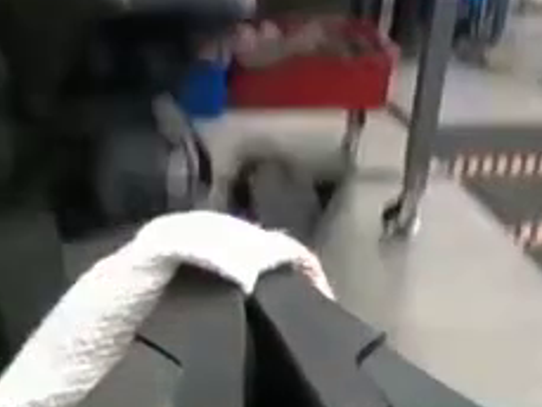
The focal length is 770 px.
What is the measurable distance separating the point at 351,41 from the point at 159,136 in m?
2.785

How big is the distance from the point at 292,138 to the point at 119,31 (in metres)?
3.368

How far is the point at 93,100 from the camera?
0.193m

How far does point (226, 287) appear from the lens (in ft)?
0.298

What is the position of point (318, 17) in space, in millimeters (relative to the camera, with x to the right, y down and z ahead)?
(183, -761, 3149)

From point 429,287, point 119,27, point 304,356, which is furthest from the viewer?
point 429,287

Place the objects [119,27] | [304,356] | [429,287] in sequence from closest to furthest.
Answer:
1. [304,356]
2. [119,27]
3. [429,287]

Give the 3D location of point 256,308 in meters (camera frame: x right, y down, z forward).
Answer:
(-0.002, 0.012, 0.087)

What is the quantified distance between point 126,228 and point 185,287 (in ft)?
0.383

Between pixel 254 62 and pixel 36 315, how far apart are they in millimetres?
2624

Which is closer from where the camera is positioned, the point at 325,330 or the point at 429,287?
the point at 325,330

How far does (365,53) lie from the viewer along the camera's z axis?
283.4 cm

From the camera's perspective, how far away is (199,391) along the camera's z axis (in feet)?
0.217

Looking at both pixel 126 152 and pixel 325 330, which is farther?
pixel 126 152

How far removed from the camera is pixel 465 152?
368.8 centimetres

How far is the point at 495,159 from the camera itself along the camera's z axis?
3.632 metres

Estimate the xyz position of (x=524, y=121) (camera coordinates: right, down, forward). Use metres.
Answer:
(1.264, -0.425, 4.104)

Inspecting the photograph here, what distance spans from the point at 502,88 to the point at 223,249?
15.412ft

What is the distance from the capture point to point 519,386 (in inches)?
88.11

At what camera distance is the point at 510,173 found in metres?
3.510

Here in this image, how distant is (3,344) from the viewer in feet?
0.534

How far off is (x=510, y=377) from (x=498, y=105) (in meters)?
2.343

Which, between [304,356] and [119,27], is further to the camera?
[119,27]
